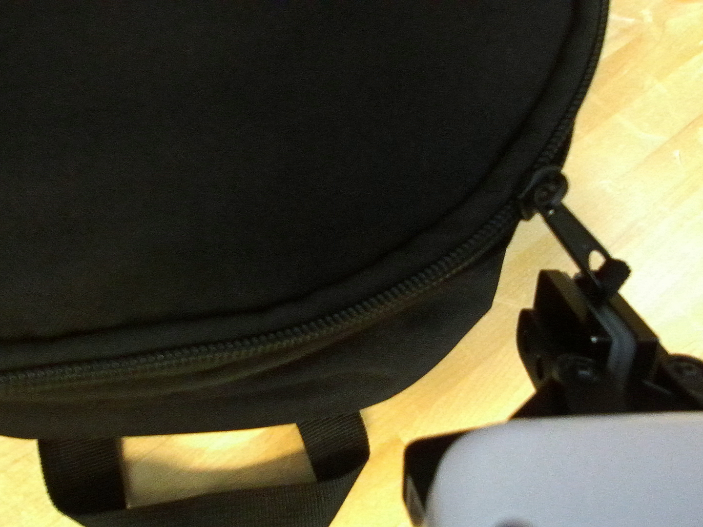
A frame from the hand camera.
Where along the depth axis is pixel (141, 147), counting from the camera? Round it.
13 centimetres

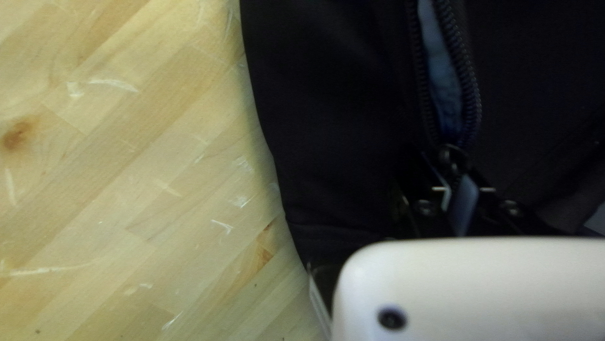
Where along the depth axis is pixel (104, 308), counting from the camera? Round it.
24 centimetres

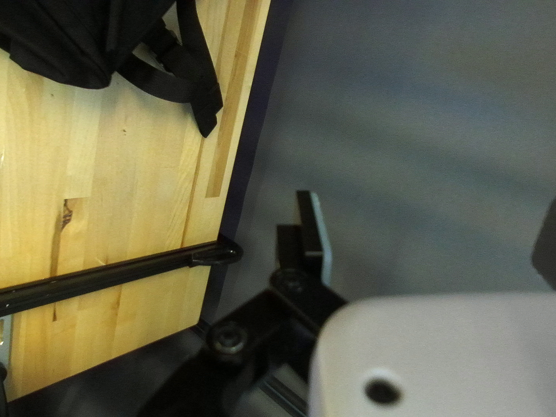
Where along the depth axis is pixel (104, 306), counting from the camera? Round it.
51 centimetres

